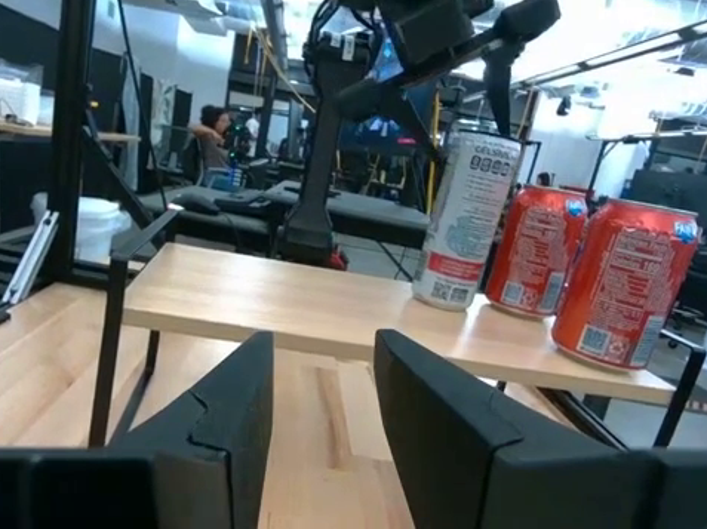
How big is the gap between the gripper tips and the red can at pixel (x=629, y=271)?
A) 30.9 centimeters
B) 44.0 centimeters
A
